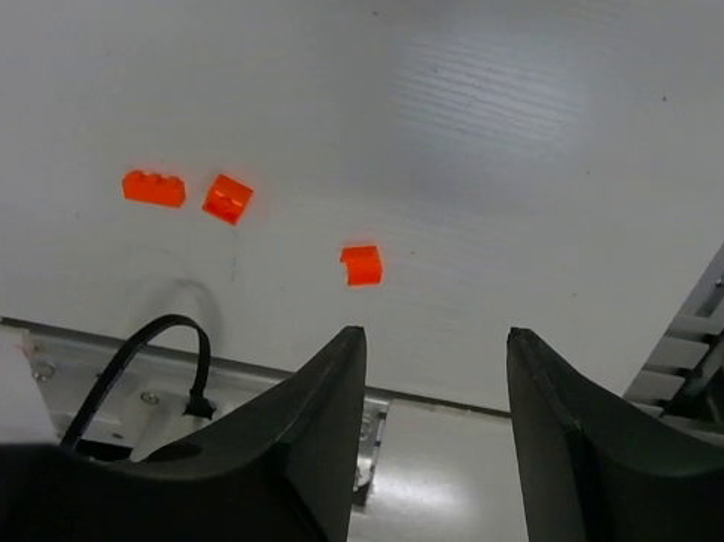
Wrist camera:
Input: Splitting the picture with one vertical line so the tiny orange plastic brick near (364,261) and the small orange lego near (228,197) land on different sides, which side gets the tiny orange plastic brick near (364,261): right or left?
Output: right
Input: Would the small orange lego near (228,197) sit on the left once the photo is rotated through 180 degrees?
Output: no
